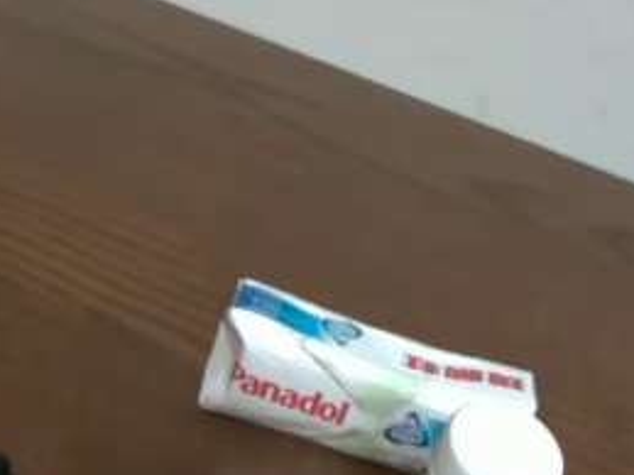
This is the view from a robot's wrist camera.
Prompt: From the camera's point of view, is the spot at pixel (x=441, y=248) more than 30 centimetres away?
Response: yep

